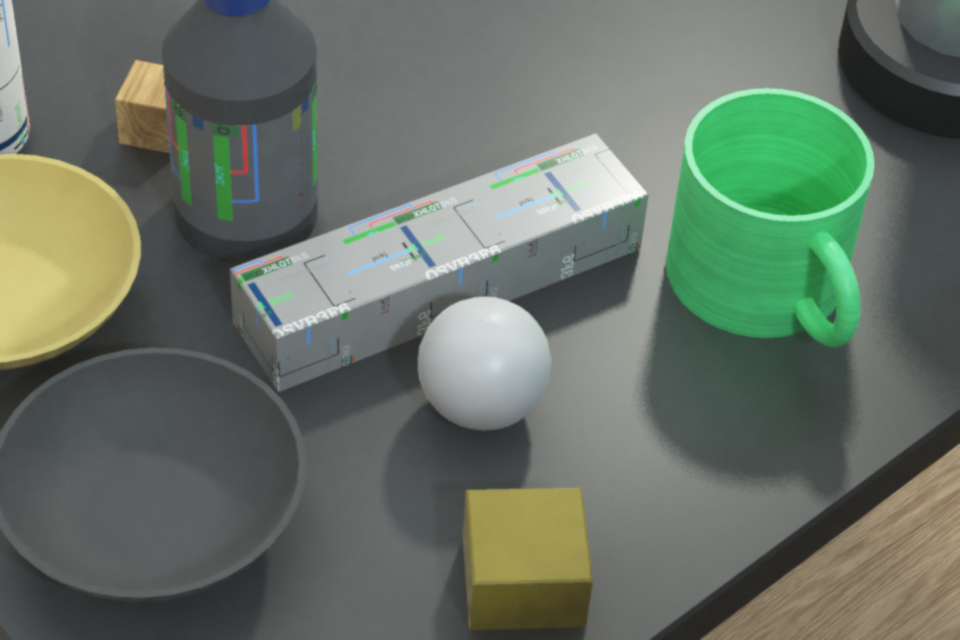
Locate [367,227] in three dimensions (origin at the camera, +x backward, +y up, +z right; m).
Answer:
(-0.976, 0.041, -0.050)

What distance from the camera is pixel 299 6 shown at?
3.705 ft

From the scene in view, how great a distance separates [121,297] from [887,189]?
37.1 centimetres

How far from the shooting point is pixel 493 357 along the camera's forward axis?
910mm

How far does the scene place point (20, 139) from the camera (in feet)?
3.415

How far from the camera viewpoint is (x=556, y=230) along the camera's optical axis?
3.220ft

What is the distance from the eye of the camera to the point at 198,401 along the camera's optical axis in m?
0.934

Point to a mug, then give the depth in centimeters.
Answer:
(766, 252), 95.3 centimeters

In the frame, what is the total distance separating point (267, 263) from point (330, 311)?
0.039 meters

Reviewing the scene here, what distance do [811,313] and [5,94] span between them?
0.380m

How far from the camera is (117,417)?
3.057 feet

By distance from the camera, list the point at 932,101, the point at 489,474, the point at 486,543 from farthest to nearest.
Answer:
the point at 932,101
the point at 489,474
the point at 486,543

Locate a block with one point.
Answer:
[526, 558]

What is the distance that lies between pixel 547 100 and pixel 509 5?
7.3cm

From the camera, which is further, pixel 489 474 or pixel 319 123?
pixel 319 123

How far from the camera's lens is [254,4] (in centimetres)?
92.1

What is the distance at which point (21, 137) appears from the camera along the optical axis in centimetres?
104.1

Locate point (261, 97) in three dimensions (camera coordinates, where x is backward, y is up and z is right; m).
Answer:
(-0.935, 0.094, -0.093)

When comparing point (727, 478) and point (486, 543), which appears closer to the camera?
point (486, 543)
